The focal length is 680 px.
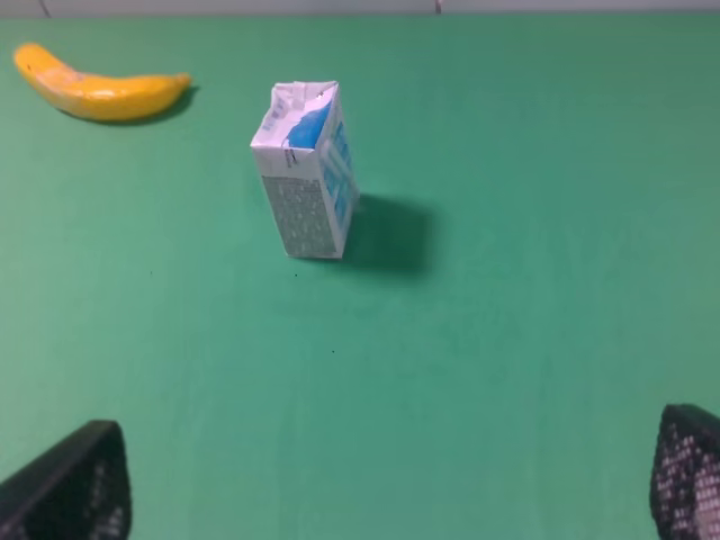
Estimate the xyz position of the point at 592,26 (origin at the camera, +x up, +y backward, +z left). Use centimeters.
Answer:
(22.4, -63.4, -21.0)

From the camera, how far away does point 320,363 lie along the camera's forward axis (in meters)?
0.44

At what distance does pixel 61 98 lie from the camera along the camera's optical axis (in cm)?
60.4

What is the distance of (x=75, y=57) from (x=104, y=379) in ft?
1.24

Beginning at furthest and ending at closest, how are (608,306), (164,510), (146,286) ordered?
(146,286), (608,306), (164,510)

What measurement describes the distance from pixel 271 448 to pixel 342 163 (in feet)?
0.63

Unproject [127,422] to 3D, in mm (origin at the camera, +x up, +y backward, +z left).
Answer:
(-94, -431, 147)

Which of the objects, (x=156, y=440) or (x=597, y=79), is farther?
(x=597, y=79)

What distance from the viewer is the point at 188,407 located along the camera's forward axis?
43.3 centimetres

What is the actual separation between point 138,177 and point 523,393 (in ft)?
1.16

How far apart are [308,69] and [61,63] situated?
0.23 m

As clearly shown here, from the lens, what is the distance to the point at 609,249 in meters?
0.48

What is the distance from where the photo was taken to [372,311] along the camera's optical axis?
1.518ft

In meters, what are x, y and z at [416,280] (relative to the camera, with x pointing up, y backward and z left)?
(-0.007, -0.475, -0.038)

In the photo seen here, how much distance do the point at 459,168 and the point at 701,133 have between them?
188mm

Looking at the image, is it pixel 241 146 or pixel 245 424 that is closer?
pixel 245 424

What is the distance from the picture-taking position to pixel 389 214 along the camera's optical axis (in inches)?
20.27

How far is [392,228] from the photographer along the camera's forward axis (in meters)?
0.51

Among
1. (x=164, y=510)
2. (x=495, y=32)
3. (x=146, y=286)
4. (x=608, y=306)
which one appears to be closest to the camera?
(x=164, y=510)

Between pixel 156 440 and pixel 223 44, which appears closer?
pixel 156 440

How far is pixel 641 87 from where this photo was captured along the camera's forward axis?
576 mm

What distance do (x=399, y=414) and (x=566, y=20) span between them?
428 millimetres

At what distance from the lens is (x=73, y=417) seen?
0.44 metres
